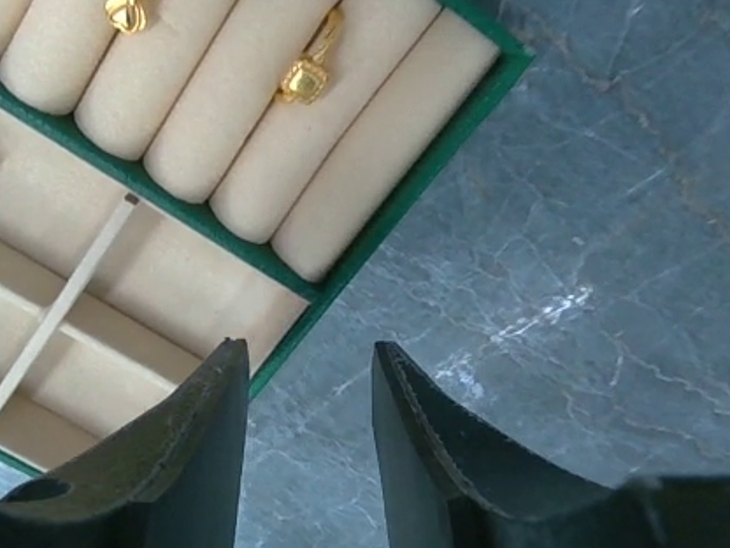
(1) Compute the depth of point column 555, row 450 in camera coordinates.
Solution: 20.0 cm
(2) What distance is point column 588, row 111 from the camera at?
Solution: 15.7 cm
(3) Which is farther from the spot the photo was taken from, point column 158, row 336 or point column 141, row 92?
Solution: Point column 158, row 336
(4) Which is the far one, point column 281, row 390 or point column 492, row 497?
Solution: Point column 281, row 390
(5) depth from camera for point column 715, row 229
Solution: 17.0 cm
